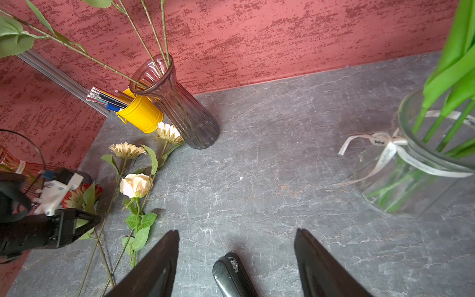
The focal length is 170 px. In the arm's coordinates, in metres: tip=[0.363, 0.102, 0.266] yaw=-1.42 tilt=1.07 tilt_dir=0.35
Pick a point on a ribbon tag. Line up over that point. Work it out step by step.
Ribbon tag: pixel (379, 142)
Going straight down, the gripper lands at: (284, 254)
Error right in the image ≈ 0.152 m
Error up in the image ≈ 0.113 m
Image right, in the arm's axes = (cos(yaw), sin(yaw)) = (cos(-1.42), sin(-1.42)) = (0.150, -0.989)
Image up, in the arm's axes = (-sin(yaw), cos(yaw)) = (0.989, 0.150)
Move = error right × image right + error up × image up = 0.152 × (0.150, -0.989) + 0.113 × (0.989, 0.150) = (0.135, -0.133) m
Goal = tip + move = (0.363, 0.102) + (0.135, -0.133) = (0.498, -0.031) m
Length of the move = √(0.135² + (-0.133)²) = 0.190 m
Already lined up (within 0.02 m)? 0.190 ≥ 0.02, so no
